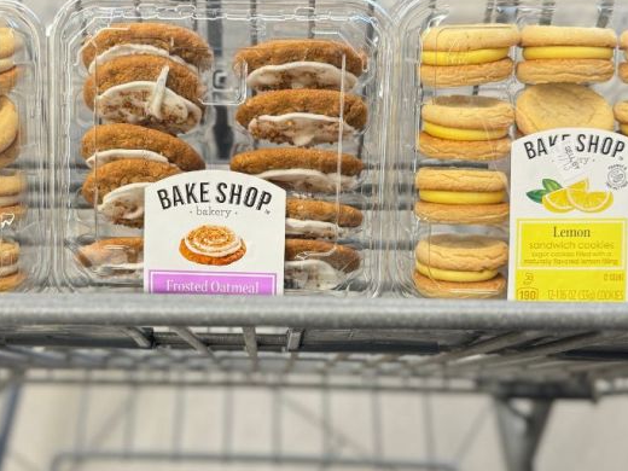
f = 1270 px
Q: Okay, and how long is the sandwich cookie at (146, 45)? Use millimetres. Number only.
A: 67
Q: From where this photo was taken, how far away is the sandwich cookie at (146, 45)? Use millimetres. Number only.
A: 675
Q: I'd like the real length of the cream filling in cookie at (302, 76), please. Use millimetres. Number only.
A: 58
